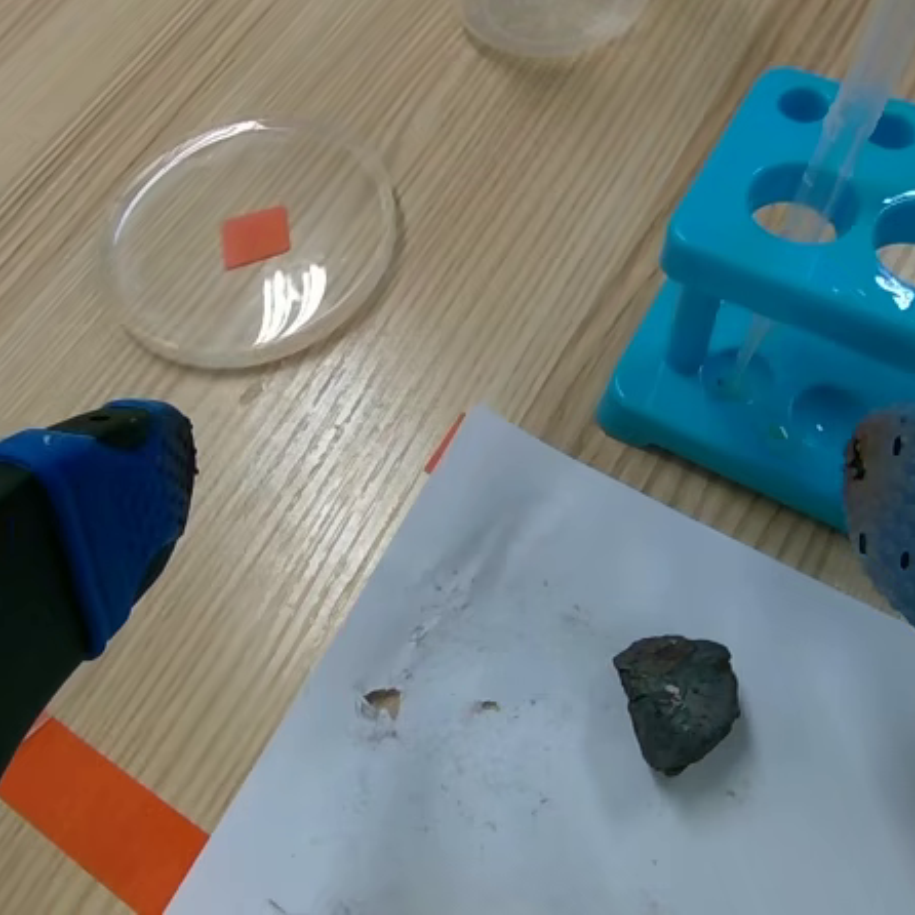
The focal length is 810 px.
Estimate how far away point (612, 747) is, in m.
0.17
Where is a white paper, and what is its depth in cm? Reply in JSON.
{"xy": [606, 811], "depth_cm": 16.6}
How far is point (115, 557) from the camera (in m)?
0.09
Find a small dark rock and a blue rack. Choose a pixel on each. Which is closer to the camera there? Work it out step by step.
Small dark rock: pixel (678, 700), depth ≈ 15.8 cm
Blue rack: pixel (893, 321), depth ≈ 12.7 cm
Depths: 12.7 < 15.8
Closer to the camera: blue rack
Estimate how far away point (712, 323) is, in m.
0.18
